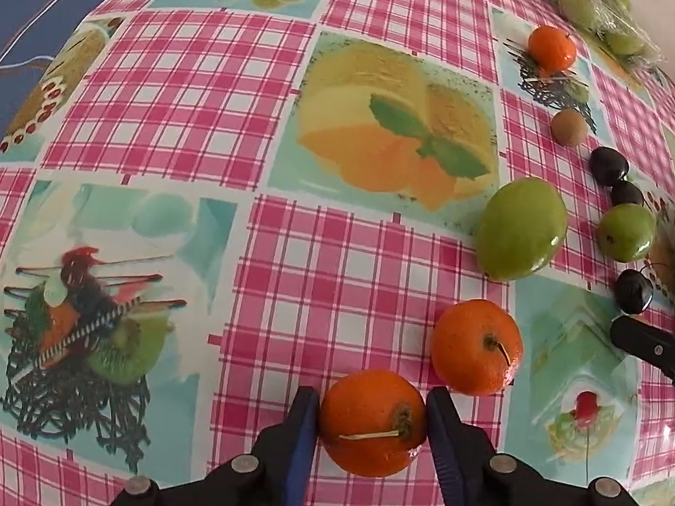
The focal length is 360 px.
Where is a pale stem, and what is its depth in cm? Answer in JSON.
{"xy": [371, 436], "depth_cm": 9.8}
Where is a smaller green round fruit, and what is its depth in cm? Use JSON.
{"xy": [626, 233], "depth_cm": 16.6}
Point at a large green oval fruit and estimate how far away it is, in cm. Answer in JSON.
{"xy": [522, 230], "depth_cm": 13.8}
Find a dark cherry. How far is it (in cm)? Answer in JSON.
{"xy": [632, 293], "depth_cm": 17.4}
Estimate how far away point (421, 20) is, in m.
0.191
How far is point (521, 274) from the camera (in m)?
0.146
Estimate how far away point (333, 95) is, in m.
0.159
